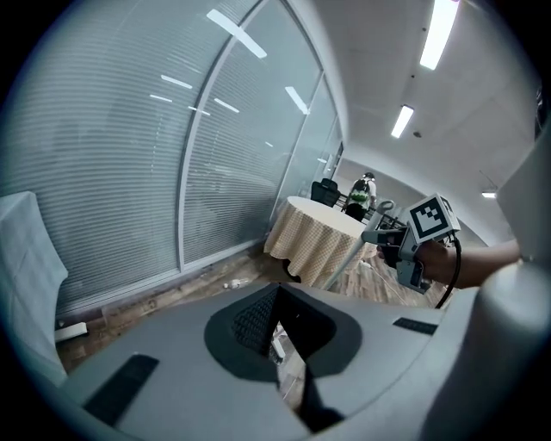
Question: Say the depth of the spot at pixel (341, 145). [feet]
Answer: 10.5 ft

Question: what is distance of the spot at pixel (263, 220) to the camera
[feet]
Answer: 5.1 ft

Question: the camera and the spot at pixel (349, 133) less than 7.1 ft apart? Reply YES or NO.
Answer: NO

